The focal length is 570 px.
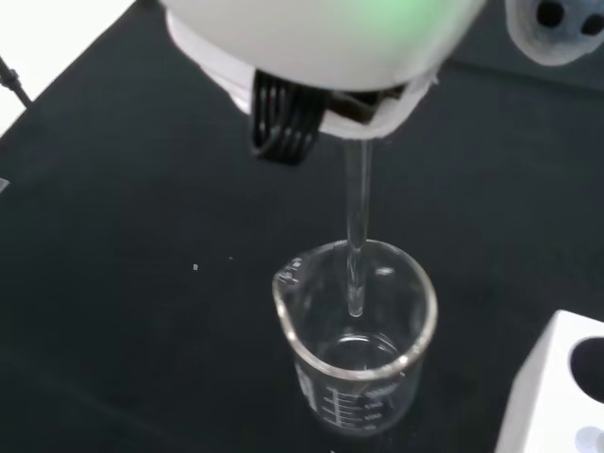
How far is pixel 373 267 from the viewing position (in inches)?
10.90

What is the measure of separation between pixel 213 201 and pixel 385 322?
173 mm

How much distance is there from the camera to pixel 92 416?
338 mm

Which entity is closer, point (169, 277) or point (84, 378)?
point (84, 378)

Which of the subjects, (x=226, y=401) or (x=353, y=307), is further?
(x=226, y=401)

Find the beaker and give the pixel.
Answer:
(359, 349)

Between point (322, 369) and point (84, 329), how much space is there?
0.198 metres

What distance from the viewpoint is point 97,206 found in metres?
0.430

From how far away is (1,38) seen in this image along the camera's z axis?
1.265 meters

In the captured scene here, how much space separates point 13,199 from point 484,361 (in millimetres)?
355

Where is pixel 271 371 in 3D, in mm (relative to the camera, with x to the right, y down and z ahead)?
(-20, 86, 343)

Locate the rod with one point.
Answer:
[355, 237]

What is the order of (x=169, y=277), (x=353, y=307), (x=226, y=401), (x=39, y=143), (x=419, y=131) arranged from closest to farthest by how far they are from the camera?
(x=353, y=307) → (x=226, y=401) → (x=169, y=277) → (x=419, y=131) → (x=39, y=143)

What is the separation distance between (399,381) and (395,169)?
0.203m

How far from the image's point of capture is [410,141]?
43.8cm

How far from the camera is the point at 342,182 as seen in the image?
0.421 metres

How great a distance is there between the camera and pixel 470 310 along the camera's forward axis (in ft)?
1.161

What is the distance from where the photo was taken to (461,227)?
389 mm

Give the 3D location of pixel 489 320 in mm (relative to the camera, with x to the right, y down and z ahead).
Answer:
(111, 56, 349)
